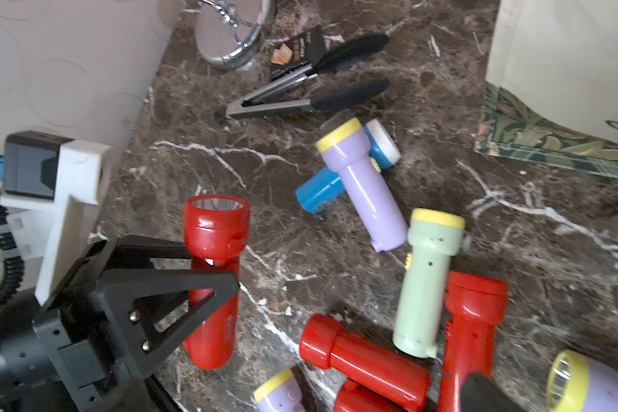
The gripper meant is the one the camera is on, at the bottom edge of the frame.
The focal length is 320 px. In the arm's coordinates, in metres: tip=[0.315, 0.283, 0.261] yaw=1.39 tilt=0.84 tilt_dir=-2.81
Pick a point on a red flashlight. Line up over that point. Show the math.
Red flashlight: pixel (476, 296)
Where the gripper would land: (425, 330)
Gap right in the image ≈ 0.042 m
Gap up in the image ≈ 0.027 m
Image right, in the arm's axes = (cos(yaw), sin(yaw)) = (cos(1.39), sin(1.39)) = (0.180, 0.984)
Image up, in the arm's axes = (-sin(yaw), cos(yaw)) = (-0.984, 0.180)
Move = gap right · image right + gap up · image up = 0.042 · (0.180, 0.984) + 0.027 · (-0.984, 0.180) = (-0.019, 0.046) m
Target = tip + move = (0.315, 0.283) + (-0.019, 0.046) = (0.296, 0.329) m
Length of the move = √((-0.019)² + 0.046²) = 0.050 m
Already lined up (within 0.02 m)? 0.050 ≥ 0.02, so no
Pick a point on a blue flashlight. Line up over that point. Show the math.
Blue flashlight: pixel (322, 190)
Where the gripper would land: (425, 330)
Gap right in the image ≈ -0.095 m
Gap up in the image ≈ 0.130 m
Image right, in the arm's axes = (cos(yaw), sin(yaw)) = (cos(1.39), sin(1.39)) = (0.180, 0.984)
Image up, in the arm's axes = (-sin(yaw), cos(yaw)) = (-0.984, 0.180)
Move = gap right · image right + gap up · image up = -0.095 · (0.180, 0.984) + 0.130 · (-0.984, 0.180) = (-0.145, -0.070) m
Target = tip + move = (0.315, 0.283) + (-0.145, -0.070) = (0.170, 0.213) m
Length of the move = √((-0.145)² + (-0.070)²) = 0.161 m
Already lined up (within 0.02 m)? 0.161 ≥ 0.02, so no
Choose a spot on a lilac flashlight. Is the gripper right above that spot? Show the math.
Lilac flashlight: pixel (345, 143)
Where the gripper would land: (425, 330)
Gap right in the image ≈ -0.048 m
Gap up in the image ≈ 0.150 m
Image right, in the arm's axes = (cos(yaw), sin(yaw)) = (cos(1.39), sin(1.39)) = (0.180, 0.984)
Image up, in the arm's axes = (-sin(yaw), cos(yaw)) = (-0.984, 0.180)
Move = gap right · image right + gap up · image up = -0.048 · (0.180, 0.984) + 0.150 · (-0.984, 0.180) = (-0.156, -0.020) m
Target = tip + move = (0.315, 0.283) + (-0.156, -0.020) = (0.159, 0.263) m
Length of the move = √((-0.156)² + (-0.020)²) = 0.157 m
Lined up (within 0.02 m)? 0.157 ≥ 0.02, so no
